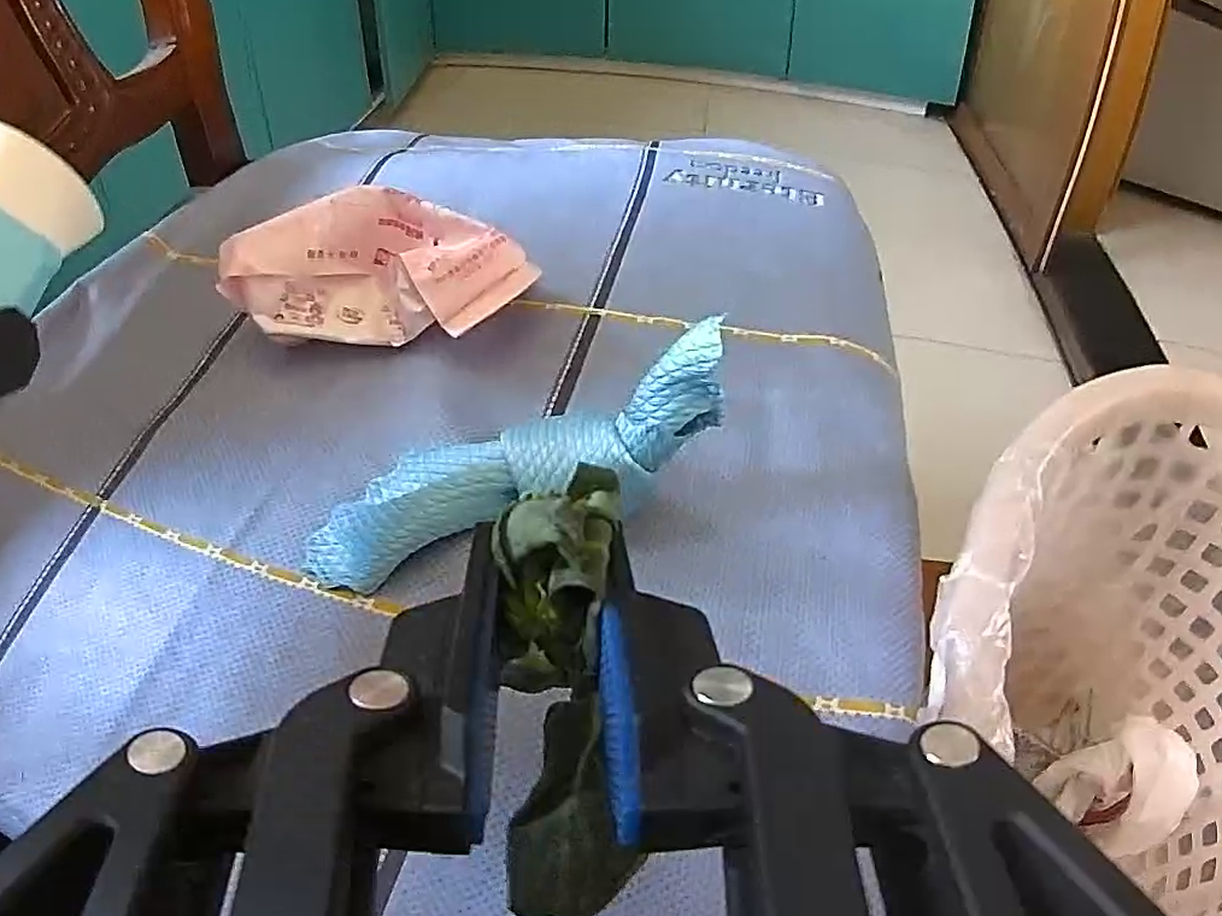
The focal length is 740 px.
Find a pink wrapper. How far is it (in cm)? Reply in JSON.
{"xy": [365, 265], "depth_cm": 29.9}
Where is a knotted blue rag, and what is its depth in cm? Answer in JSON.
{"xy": [439, 493], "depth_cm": 22.2}
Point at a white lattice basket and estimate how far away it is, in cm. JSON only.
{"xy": [1175, 553], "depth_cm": 23.1}
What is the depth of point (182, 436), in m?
0.277
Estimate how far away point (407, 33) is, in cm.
151.0
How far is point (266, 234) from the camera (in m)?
0.292
